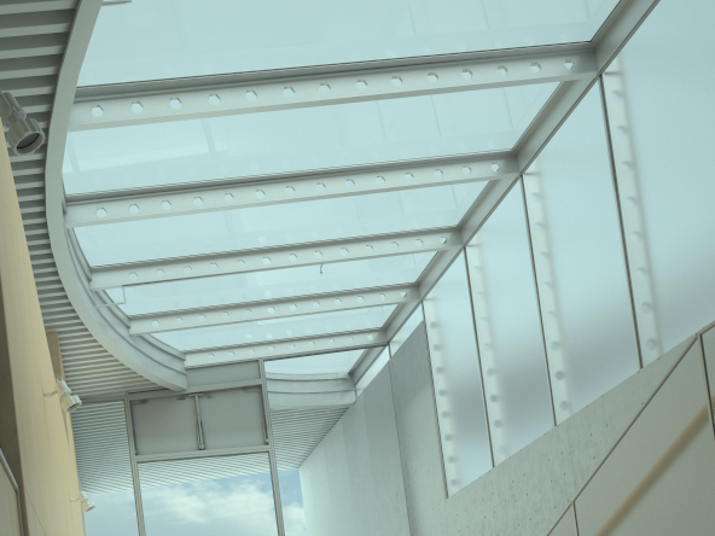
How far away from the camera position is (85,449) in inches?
563

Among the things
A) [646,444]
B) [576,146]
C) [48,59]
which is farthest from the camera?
[576,146]

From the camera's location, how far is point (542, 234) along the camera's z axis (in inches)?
424

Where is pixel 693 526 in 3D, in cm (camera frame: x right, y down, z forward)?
(169, 124, 513)

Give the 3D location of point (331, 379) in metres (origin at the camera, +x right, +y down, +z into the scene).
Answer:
(-0.37, 1.56, 15.51)

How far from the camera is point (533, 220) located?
1101 centimetres

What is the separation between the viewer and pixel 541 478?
10534mm

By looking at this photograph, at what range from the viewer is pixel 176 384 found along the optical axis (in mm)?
14645

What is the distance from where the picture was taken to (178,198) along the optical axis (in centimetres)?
1042

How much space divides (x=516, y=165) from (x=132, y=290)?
4.52 metres

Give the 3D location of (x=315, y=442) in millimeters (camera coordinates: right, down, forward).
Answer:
(-581, 2409, 15079)

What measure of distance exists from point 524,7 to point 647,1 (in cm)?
91

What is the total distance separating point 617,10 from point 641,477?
15.7 ft

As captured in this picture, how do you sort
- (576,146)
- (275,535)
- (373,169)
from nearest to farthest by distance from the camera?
(576,146) → (373,169) → (275,535)

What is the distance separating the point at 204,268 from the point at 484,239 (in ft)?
10.2

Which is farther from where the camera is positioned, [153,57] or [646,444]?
[153,57]

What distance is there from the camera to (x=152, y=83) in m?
8.75

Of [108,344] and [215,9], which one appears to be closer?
[215,9]

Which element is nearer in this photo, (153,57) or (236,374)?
(153,57)

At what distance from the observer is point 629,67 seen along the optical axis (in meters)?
9.31

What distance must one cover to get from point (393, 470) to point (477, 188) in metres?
4.82

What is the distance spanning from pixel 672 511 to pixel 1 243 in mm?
3475

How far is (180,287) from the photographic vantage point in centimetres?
1282
